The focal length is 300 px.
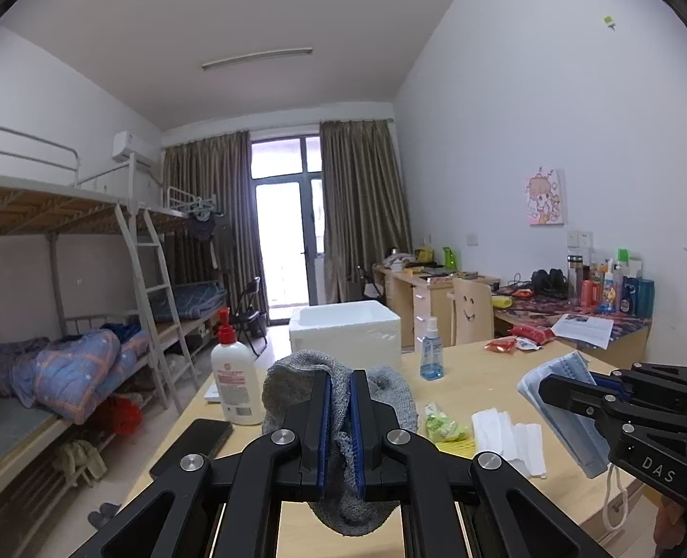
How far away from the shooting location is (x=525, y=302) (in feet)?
3.737

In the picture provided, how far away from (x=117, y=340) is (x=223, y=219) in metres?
2.429

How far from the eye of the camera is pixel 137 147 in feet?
8.730

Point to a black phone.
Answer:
(192, 448)

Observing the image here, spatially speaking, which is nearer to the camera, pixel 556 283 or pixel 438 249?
pixel 556 283

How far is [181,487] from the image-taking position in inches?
2.00

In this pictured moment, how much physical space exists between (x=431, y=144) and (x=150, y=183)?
3551mm

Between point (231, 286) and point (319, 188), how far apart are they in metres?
1.781

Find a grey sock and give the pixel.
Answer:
(387, 395)

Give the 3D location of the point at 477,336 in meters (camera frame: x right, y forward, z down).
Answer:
(0.588, 1.185, 0.241)

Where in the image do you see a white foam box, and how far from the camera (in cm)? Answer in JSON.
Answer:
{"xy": [344, 335], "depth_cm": 44.1}

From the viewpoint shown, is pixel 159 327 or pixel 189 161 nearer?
pixel 159 327

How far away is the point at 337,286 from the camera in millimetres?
3861

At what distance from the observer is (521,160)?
1481mm

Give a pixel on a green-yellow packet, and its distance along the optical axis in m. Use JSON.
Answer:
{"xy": [444, 429], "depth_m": 0.347}

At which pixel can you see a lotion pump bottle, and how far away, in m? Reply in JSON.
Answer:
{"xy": [236, 383], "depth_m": 0.428}

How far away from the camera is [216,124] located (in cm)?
359.5

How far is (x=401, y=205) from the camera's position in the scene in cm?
386.4

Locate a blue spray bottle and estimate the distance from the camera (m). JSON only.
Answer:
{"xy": [431, 349], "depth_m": 0.567}

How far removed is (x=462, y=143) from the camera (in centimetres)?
217.5

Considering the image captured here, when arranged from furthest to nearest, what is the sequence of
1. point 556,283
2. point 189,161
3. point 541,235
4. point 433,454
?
point 189,161, point 541,235, point 556,283, point 433,454

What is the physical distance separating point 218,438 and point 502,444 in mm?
408

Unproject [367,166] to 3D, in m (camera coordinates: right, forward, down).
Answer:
(0.318, 3.790, -1.526)
